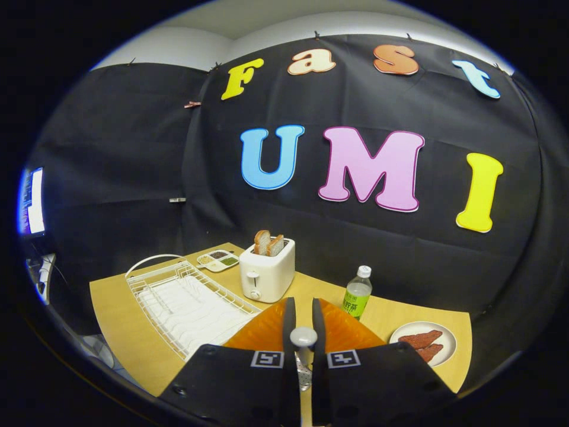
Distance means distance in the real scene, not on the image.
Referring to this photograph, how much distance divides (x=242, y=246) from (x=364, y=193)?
670mm

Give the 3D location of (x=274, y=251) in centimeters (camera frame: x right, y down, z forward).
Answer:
(-3.2, 12.6, 56.1)

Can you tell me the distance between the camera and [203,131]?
102.6cm

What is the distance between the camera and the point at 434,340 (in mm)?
264

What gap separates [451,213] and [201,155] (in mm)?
1263

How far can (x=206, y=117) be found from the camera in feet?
3.271

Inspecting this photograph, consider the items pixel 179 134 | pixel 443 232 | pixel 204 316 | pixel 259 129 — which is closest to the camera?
pixel 204 316

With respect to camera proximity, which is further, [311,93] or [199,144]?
[199,144]

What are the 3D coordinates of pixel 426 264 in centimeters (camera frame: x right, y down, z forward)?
(48.9, 20.0, 52.0)

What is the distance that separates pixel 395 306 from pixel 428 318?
130mm

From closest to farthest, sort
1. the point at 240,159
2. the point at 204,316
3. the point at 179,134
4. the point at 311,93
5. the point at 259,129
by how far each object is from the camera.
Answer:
the point at 204,316, the point at 311,93, the point at 259,129, the point at 240,159, the point at 179,134

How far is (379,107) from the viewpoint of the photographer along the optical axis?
20.52 inches

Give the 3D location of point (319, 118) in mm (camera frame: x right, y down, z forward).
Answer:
(121, -410, 641)

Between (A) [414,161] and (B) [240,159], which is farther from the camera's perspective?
(B) [240,159]

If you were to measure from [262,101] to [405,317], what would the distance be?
1.123 metres

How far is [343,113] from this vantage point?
0.591 metres

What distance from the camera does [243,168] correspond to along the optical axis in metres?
0.870

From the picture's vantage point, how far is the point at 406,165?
518 millimetres

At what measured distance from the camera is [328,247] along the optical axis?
707 millimetres

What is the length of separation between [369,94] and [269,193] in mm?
608

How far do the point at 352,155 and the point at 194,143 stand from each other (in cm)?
95.0

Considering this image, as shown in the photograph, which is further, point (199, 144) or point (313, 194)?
point (199, 144)

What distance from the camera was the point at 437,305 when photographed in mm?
494
